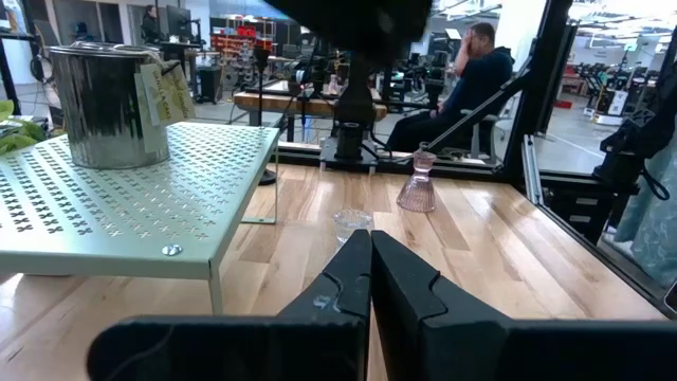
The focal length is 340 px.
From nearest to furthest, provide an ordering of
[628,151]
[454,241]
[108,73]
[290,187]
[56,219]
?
[56,219] → [108,73] → [454,241] → [290,187] → [628,151]

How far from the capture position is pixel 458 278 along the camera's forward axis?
1.480 ft

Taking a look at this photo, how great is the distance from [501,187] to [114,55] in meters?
0.832

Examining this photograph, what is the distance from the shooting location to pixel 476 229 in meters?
0.609

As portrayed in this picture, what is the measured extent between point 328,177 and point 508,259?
1.314 feet

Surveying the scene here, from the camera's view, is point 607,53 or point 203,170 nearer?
point 203,170

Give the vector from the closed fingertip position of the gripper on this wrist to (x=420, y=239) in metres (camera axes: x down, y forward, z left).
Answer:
(0.054, 0.442, -0.118)

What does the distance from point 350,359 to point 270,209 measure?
0.560 meters

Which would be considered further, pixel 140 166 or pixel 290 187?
pixel 290 187

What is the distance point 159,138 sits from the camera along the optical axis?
1.042 ft

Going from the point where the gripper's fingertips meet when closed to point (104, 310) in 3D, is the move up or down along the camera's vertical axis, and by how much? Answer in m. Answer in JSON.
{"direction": "down", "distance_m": 0.091}

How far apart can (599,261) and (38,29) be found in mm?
4707

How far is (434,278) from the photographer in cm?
7.3

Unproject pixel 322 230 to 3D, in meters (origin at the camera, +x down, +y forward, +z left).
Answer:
(0.054, 0.519, 0.029)

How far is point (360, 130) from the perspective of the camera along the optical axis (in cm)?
76.8

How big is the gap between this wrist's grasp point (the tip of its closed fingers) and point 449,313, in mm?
52

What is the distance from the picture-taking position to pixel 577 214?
3.097 feet

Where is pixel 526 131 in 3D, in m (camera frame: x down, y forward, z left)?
(-0.156, 0.849, -0.461)

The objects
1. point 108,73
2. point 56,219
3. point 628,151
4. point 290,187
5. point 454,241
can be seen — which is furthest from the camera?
point 628,151

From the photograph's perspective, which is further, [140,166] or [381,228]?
[381,228]

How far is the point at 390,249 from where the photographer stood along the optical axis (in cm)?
9.0

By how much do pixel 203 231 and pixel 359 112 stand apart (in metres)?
0.561

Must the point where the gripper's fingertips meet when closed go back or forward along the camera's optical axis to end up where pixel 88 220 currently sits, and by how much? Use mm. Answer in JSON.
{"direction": "forward", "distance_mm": 95}

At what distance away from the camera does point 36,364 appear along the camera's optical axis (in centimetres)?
26.7

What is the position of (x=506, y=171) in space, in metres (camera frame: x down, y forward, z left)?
(-0.059, 0.900, -0.435)

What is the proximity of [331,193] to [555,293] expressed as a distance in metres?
0.405

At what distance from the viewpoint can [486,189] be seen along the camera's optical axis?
2.719 ft
